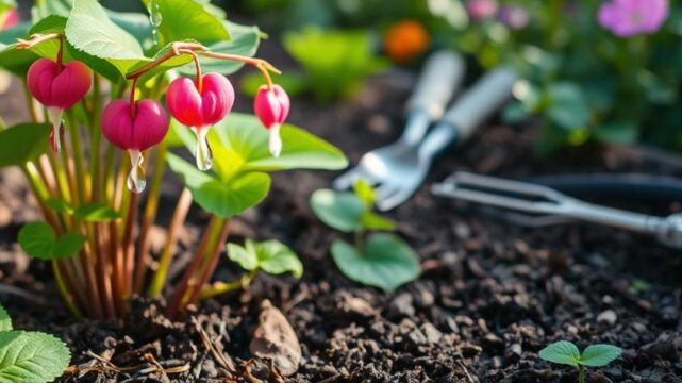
Q1. Out of the small green sprout at column 366, row 248 and the bleeding heart plant at column 120, row 99, which is closer in?
A1. The bleeding heart plant

Q2. Before I go further, how long is the green leaf at column 254, row 150?
A2. Approximately 9.2 centimetres

Q3. How far is the bleeding heart plant at column 120, row 99 to the green leaf at column 254, row 150?
A3. Approximately 8.6 centimetres

